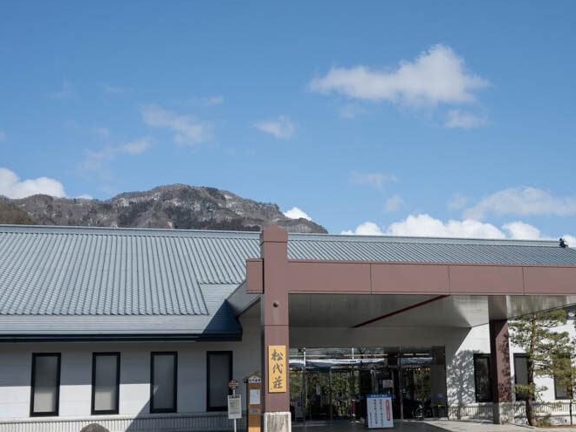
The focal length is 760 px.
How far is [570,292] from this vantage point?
21.3m

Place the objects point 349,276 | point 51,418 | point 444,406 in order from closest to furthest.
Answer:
point 349,276 < point 51,418 < point 444,406

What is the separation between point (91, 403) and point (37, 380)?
1.84 meters

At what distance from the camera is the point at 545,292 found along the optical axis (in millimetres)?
21051

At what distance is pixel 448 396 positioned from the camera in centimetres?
2976

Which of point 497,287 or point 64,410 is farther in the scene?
point 64,410

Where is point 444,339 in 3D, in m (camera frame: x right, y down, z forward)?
(6.41, 5.08, 30.37)

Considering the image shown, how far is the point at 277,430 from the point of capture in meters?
19.6

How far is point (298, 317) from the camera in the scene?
2648cm

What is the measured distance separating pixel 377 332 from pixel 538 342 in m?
6.29

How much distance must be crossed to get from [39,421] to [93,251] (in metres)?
9.47

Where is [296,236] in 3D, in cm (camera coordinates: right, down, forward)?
(43, 104, 3700)

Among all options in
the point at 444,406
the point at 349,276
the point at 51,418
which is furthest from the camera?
the point at 444,406

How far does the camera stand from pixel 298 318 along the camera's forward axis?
2701 cm

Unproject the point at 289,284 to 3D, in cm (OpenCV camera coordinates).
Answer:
(5, 182, 2022)

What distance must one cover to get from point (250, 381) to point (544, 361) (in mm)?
11885

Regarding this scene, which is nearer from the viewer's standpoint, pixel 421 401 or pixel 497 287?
pixel 497 287

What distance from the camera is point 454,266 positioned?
20722mm

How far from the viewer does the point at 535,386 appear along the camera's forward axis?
28.1m

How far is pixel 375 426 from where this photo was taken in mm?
26789

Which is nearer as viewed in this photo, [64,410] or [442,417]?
[64,410]

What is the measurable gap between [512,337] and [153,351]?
13.4 meters

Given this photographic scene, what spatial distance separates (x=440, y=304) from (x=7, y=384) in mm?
13884
